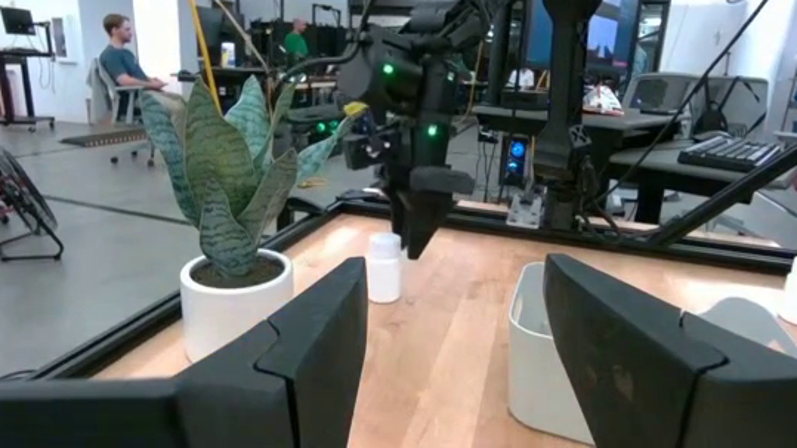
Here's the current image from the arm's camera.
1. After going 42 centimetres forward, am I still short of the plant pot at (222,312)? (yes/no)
No
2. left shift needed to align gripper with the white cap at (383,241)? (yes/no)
Yes
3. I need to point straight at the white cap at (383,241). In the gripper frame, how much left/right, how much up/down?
Left 0.040 metres and down 0.186 metres
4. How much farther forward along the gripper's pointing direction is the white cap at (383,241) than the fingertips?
0.388 metres
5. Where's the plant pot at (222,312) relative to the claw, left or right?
Left
